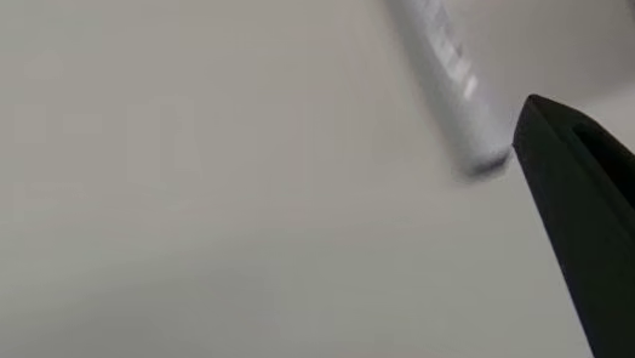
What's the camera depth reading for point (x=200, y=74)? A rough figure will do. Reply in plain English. Along the camera's viewing axis, point (x=200, y=74) is 29 centimeters out.
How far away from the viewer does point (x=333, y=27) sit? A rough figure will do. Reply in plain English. Along the camera's viewing axis, point (x=333, y=27) is 32 centimeters out.
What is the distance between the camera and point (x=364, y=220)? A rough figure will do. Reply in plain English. Seen from the camera, point (x=364, y=220) lies at a depth of 31 centimeters.
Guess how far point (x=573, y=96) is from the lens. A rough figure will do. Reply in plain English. The camera's distance to point (x=573, y=96) comes out to 35 centimeters.
